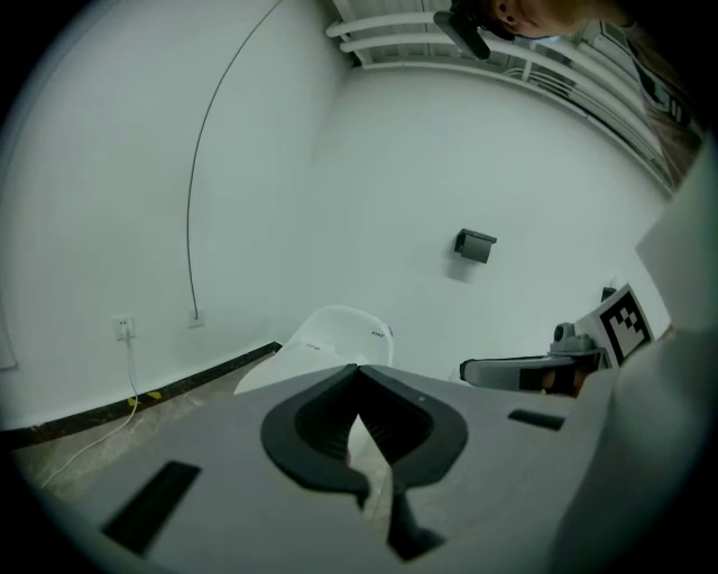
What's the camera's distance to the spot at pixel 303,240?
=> It's 110.3 cm away.
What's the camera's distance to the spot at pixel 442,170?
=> It's 80.2 cm away.
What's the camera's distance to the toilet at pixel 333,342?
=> It's 68.2 cm away.
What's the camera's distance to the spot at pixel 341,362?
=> It's 59.5 cm away.
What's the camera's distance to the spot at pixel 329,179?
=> It's 103.0 cm away.
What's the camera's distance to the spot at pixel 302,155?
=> It's 96.0 cm away.
